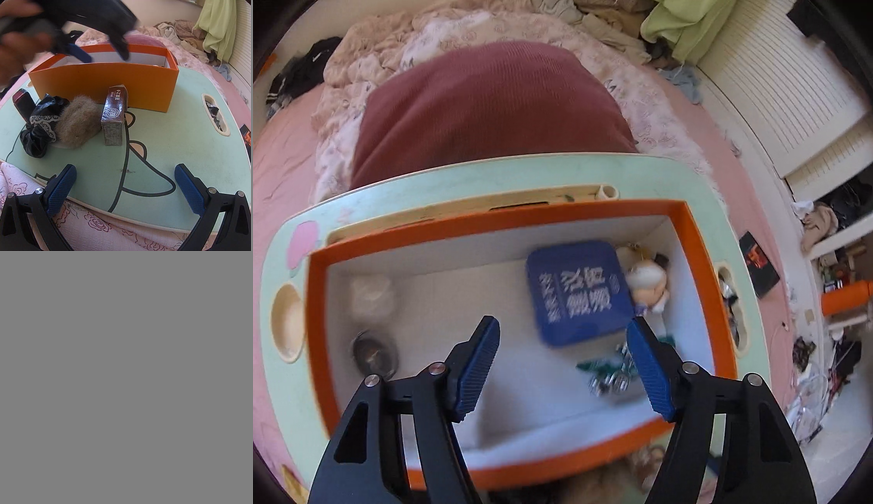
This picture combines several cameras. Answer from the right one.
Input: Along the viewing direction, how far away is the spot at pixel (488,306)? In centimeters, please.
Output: The distance from the camera to the spot at pixel (488,306) is 14.9 centimeters.
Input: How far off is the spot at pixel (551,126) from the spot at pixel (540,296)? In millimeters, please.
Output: As the crow flies, the spot at pixel (540,296) to the spot at pixel (551,126) is 155 millimeters.
